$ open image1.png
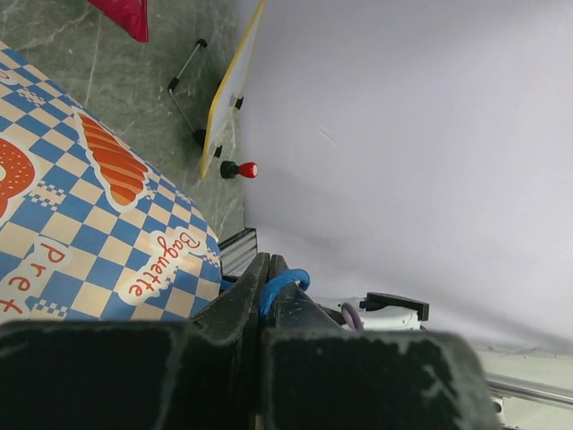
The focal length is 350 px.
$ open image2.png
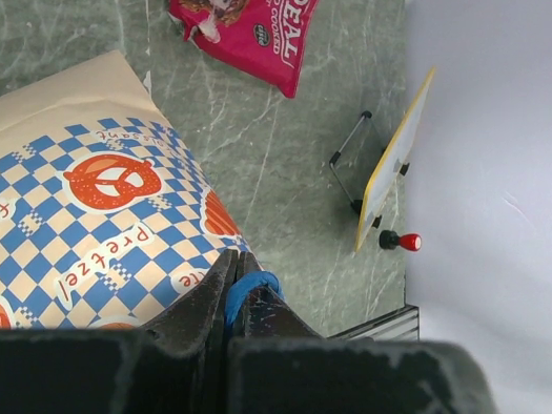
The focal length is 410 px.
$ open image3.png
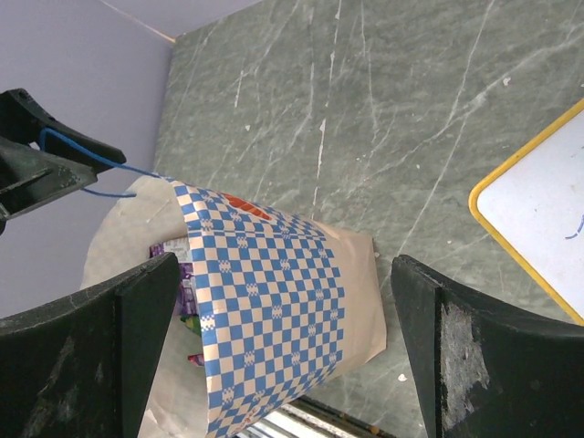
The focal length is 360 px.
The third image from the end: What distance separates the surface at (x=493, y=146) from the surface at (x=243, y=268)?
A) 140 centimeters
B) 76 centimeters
B
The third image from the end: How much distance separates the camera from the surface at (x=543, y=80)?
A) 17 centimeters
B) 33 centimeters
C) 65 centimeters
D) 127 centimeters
C
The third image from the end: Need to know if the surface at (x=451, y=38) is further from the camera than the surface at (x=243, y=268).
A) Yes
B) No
A
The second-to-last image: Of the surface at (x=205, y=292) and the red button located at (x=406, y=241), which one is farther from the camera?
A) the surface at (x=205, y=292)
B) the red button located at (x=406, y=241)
B
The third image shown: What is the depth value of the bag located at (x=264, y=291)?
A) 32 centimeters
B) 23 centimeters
A
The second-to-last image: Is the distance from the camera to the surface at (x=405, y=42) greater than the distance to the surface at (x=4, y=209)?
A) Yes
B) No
A
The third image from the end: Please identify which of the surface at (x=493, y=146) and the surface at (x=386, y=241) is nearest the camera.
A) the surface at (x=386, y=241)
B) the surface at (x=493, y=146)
B
